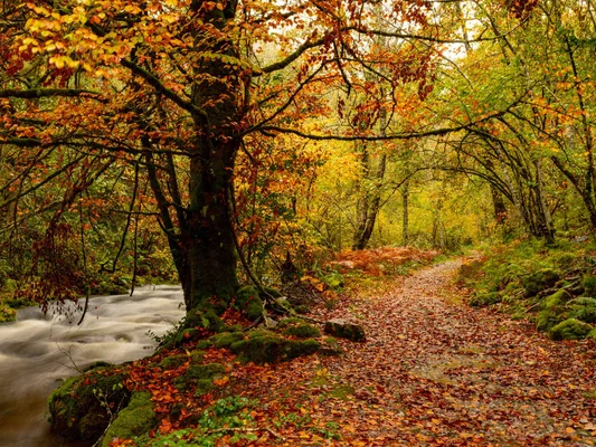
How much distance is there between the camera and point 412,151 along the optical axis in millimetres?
14206

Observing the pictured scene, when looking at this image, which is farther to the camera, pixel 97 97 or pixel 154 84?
pixel 97 97

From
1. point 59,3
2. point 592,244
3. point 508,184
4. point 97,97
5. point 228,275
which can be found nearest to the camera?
point 59,3

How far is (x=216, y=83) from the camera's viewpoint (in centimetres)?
830

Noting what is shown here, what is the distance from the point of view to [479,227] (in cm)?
3391

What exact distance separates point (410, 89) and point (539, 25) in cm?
356

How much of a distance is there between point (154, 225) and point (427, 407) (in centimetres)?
1401

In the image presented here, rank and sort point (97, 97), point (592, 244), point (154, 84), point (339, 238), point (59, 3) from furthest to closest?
point (339, 238) → point (592, 244) → point (97, 97) → point (154, 84) → point (59, 3)

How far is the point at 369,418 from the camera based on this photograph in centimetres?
507

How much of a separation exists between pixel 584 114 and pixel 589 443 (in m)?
6.72

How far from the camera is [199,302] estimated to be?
8569mm

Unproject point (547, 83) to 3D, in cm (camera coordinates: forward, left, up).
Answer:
(989, -564, 317)

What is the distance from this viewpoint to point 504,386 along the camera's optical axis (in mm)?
6162

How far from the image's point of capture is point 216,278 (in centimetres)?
876

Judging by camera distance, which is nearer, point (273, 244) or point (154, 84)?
point (154, 84)

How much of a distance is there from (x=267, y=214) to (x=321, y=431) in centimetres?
775

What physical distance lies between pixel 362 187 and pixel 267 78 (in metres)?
8.22

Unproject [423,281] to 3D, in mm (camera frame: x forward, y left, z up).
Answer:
(17190, -4960, -2286)

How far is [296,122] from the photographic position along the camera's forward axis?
11.2 metres

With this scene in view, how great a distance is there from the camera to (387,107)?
1041 centimetres

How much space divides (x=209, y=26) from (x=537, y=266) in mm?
9805

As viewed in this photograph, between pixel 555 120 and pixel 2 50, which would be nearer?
pixel 2 50

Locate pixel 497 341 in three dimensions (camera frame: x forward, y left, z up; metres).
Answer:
(8.35, -3.81, -2.26)
